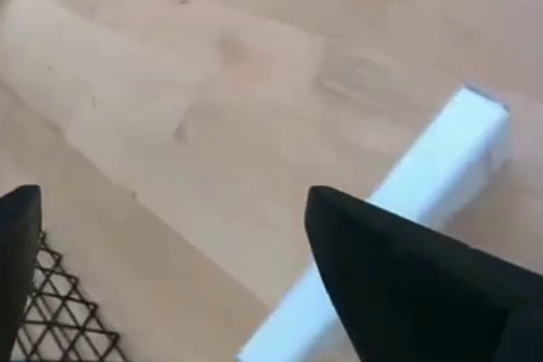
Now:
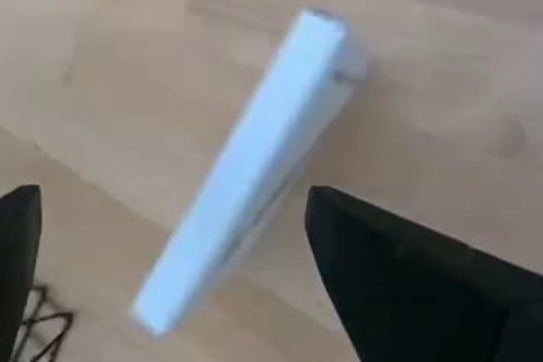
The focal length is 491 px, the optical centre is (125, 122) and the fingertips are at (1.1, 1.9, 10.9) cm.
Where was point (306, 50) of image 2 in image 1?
[462, 124]
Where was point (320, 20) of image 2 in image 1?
[479, 99]
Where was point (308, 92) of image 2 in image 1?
[456, 167]
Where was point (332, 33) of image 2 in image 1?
[492, 112]
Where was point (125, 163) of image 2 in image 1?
[226, 227]
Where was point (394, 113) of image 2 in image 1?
[526, 216]
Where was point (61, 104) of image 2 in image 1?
[167, 160]
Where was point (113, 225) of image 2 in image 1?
[203, 286]
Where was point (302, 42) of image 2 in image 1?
[457, 117]
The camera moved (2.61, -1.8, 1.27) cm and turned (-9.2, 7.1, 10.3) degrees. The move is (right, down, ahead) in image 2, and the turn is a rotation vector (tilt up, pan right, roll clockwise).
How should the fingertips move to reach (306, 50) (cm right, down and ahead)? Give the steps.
Match in image 1: (462, 124)
Lens distortion: small
Corrected for the turn = (462, 124) rotated by (9.2, -7.1, -10.3) degrees = (374, -5)
Shift in x = 374 - 306 = 68 px
Pixels from centre = 374 - 125 = 249 px
Depth = (focal length * move right - pixels from centre * move ahead) / shift = (491 * 2.61 - 249 * 1.27) / 68 = (1281.51 - 316.23) / 68 = 965.28 / 68 = 14.2 cm
Right of the camera = (x - centre x) * depth / focal length = (306 - 125) * 14.2 / 491 = 5.2 cm
Down from the camera = (y - centre y) * depth / focal length = (50 - 122) * 14.2 / 491 = -2.1 cm
Offset = (right, down, depth) - fingertips = (5.2, -2.1, 14.2) - (1.1, 1.9, 10.9) = (4.1, -4.0, 3.3) cm
Between the fingers? no
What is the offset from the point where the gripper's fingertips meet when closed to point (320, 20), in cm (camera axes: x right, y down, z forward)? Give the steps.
Match in image 1: (479, 99)
Lens distortion: small
Corrected for the turn = (479, 99) rotated by (9.2, -7.1, -10.3) degrees = (387, -32)
Shift in x = 387 - 320 = 67 px
Pixels from centre = 387 - 125 = 262 px
Depth = (focal length * move right - pixels from centre * move ahead) / shift = (491 * 2.61 - 262 * 1.27) / 67 = (1281.51 - 332.74) / 67 = 948.77 / 67 = 14.2 cm
Right of the camera = (x - centre x) * depth / focal length = (320 - 125) * 14.2 / 491 = 5.6 cm
Down from the camera = (y - centre y) * depth / focal length = (20 - 122) * 14.2 / 491 = -2.9 cm
Offset = (right, down, depth) - fingertips = (5.6, -2.9, 14.2) - (1.1, 1.9, 10.9) = (4.5, -4.8, 3.3) cm
Between the fingers? no
